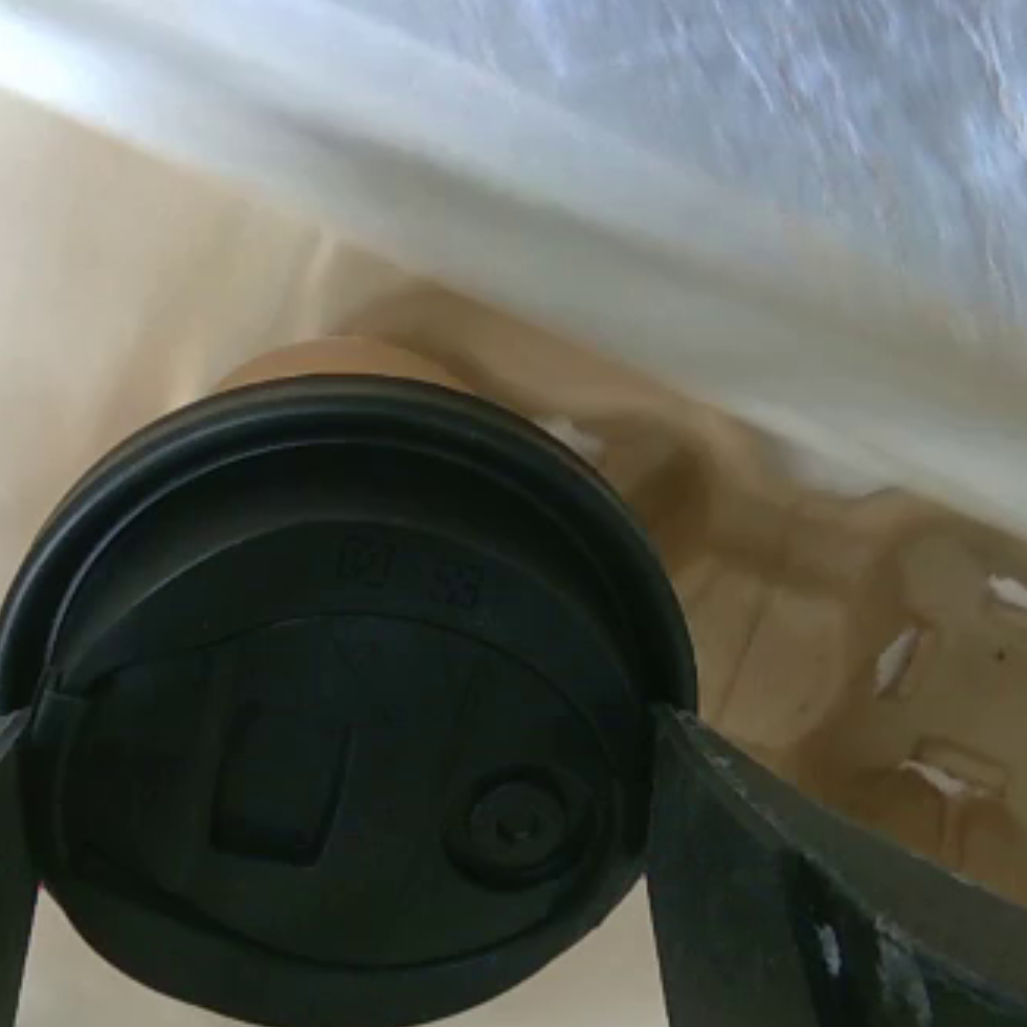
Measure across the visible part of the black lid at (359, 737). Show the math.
Physical span ≈ 7.8 cm
Opposite edges: (235, 389), (457, 1011)
Apparent span = √((457 - 235)² + (1011 - 389)²) = 660 px
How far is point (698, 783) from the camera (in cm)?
12.5
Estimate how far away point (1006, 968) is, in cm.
7.3
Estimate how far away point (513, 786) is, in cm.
13.7
